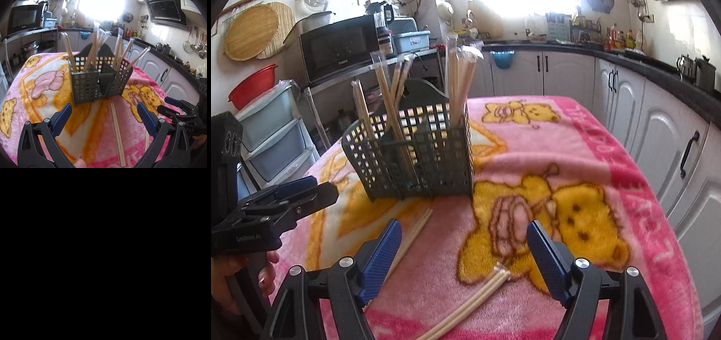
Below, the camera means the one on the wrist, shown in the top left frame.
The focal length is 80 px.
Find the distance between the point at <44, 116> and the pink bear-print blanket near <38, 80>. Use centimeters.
17.7 cm
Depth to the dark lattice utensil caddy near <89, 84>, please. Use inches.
7.4 in
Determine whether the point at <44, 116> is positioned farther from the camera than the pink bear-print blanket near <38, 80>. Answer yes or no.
no
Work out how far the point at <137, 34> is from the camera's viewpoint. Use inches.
58.6 in
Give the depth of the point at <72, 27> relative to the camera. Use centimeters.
132.4 cm
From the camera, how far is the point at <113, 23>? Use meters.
1.581 m
